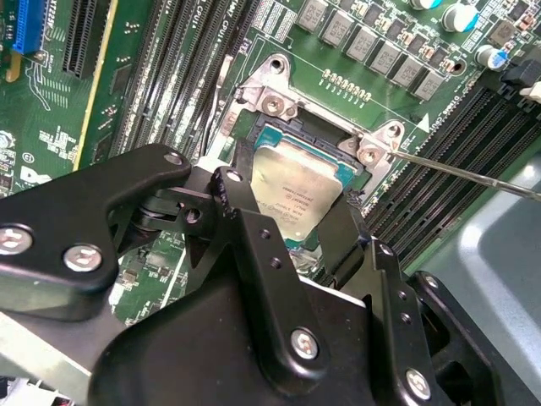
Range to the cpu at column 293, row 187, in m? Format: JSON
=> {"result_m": 0.15}
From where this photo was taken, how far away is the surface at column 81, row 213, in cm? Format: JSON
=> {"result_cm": 7}
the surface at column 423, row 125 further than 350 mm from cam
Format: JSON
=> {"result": false}
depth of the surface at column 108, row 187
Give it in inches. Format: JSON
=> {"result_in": 3}
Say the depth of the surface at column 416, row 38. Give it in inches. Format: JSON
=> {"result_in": 5}
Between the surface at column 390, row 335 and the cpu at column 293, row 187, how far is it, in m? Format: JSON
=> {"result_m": 0.08}
